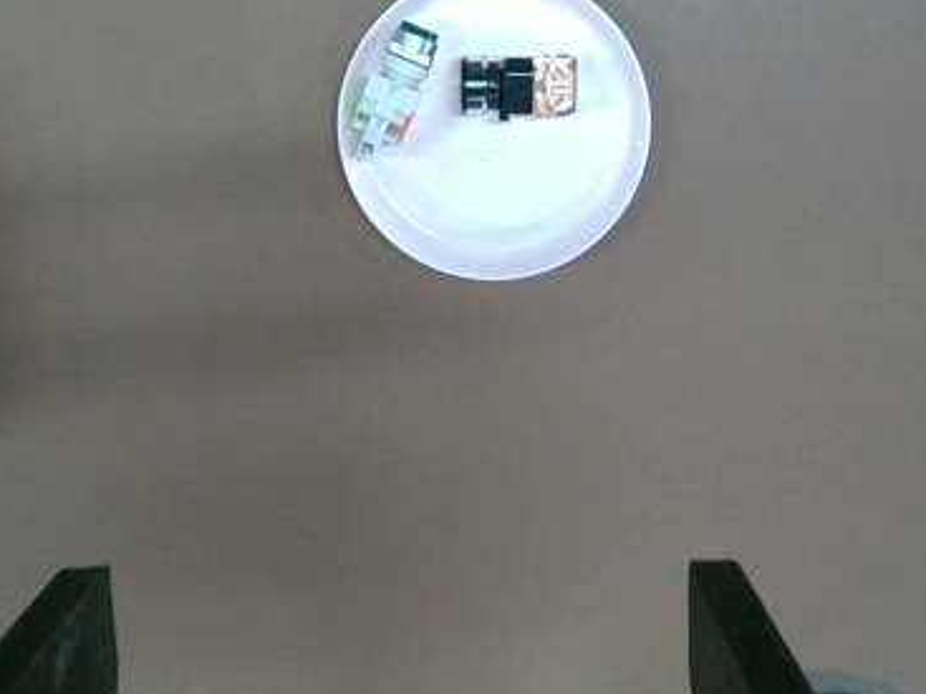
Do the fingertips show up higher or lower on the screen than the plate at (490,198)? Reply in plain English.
The fingertips are lower in the image.
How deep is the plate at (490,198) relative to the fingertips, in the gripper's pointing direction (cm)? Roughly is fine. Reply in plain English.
I'd say 44 cm.
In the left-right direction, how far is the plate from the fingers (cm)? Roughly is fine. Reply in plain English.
3 cm right, approximately.
